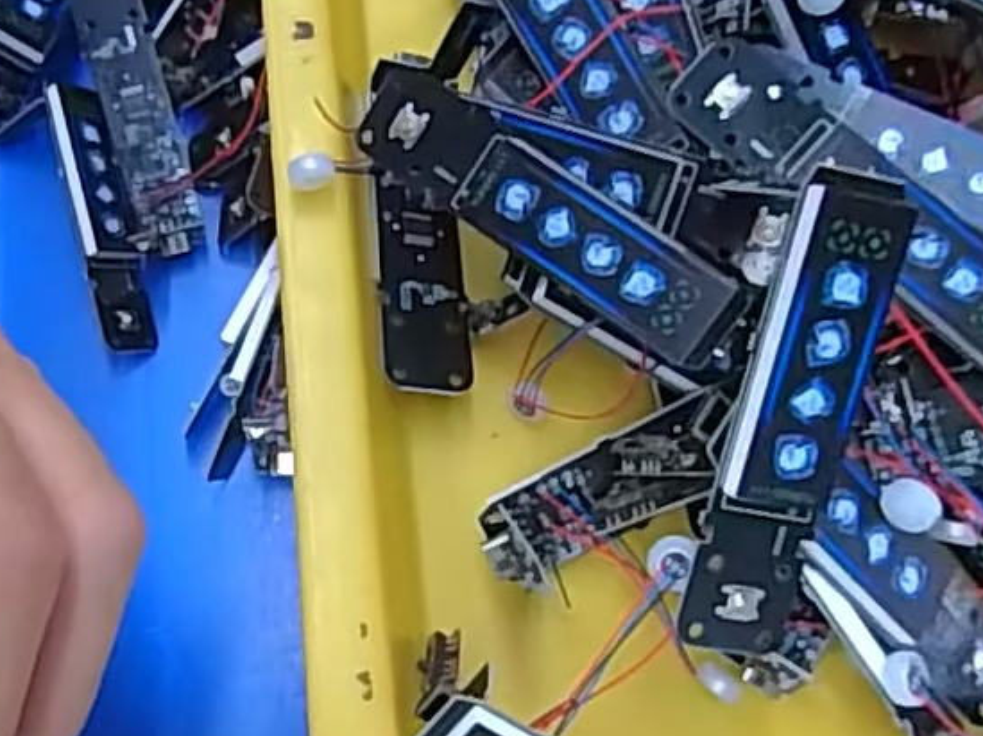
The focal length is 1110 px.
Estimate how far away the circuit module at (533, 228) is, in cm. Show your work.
Opposite edges: (379, 61), (743, 307)
Real size ≈ 8.2 cm
Apparent size = √((743 - 379)² + (307 - 61)²) = 439 px
Distance = focal length × real size / apparent size = 1110 × 8.2 / 439 = 20.7 cm
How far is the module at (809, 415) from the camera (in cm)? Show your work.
Opposite edges: (868, 175), (720, 654)
Real size ≈ 7.9 cm
Apparent size = √((868 - 720)² + (654 - 175)²) = 501 px
Distance = focal length × real size / apparent size = 1110 × 7.9 / 501 = 17.5 cm
